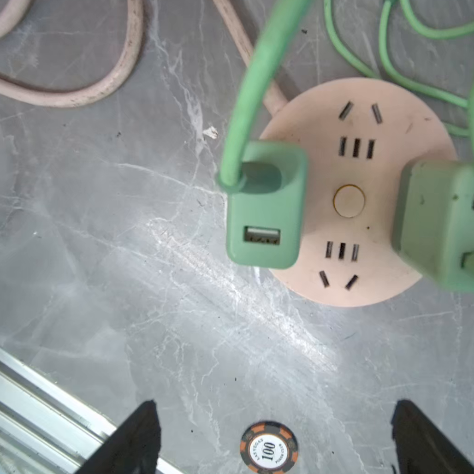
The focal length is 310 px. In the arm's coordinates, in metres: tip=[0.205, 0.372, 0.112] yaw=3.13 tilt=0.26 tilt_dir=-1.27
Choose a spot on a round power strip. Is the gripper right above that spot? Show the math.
Round power strip: pixel (384, 182)
Going straight down, the gripper lands at: (292, 295)
Gap right in the picture ≈ 0.043 m
Gap up in the picture ≈ 0.065 m
Picture right, in the arm's axes = (cos(yaw), sin(yaw)) = (cos(3.13), sin(3.13)) = (-1.000, 0.012)
Picture up, in the arm's axes = (-sin(yaw), cos(yaw)) = (-0.012, -1.000)
Move = gap right × picture right + gap up × picture up = 0.043 × (-1.000, 0.012) + 0.065 × (-0.012, -1.000) = (-0.044, -0.064) m
Target = tip + move = (0.205, 0.372) + (-0.044, -0.064) = (0.161, 0.308) m
Length of the move = √((-0.044)² + (-0.064)²) = 0.078 m
Lined up (within 0.02 m)? 0.078 ≥ 0.02, so no
